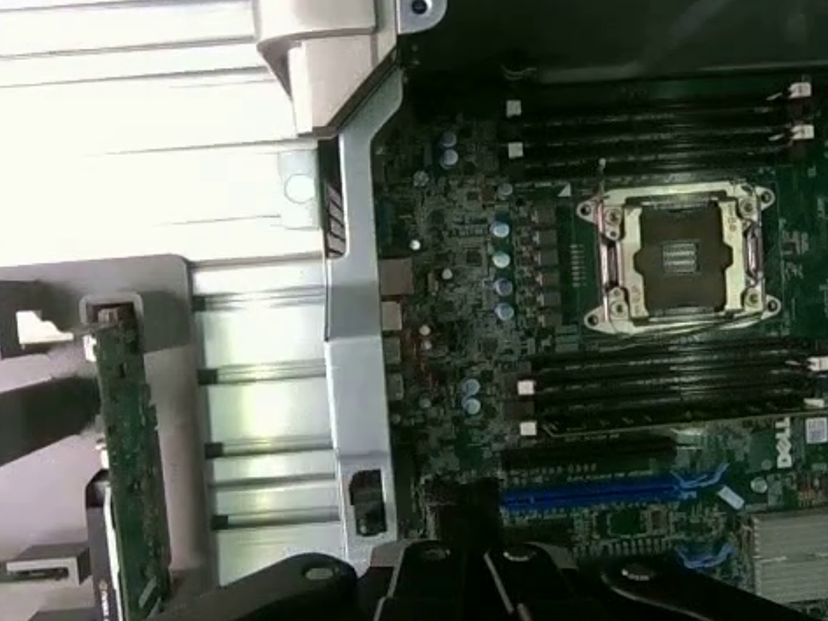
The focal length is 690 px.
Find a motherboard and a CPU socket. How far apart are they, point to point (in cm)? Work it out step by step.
Motherboard: pixel (667, 295), depth: about 35.0 cm
CPU socket: pixel (679, 242), depth: about 35.0 cm
Gap in the image plane: about 2.7 cm
Depth gap = 35.0 - 35.0 = 0.0 cm
Total distance = sqrt(gap in the image plane^2 + depth gap^2) = sqrt(2.7^2 + 0.0^2) = 2.7 cm
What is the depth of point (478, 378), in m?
0.352
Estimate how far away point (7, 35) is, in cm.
36.3
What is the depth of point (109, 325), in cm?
29.9
